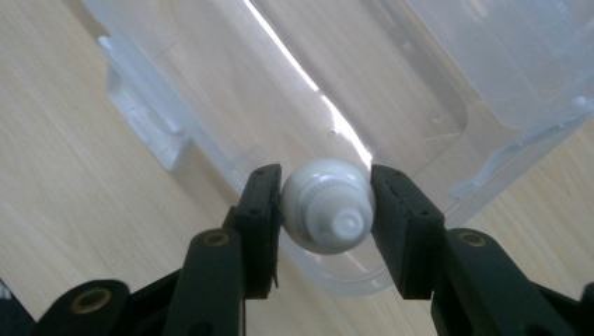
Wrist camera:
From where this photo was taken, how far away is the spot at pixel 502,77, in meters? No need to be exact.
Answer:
around 0.27 m
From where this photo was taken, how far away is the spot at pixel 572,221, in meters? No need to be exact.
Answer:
around 0.27 m
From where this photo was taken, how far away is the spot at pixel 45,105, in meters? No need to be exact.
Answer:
around 0.25 m
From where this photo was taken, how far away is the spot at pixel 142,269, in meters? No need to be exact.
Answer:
around 0.25 m
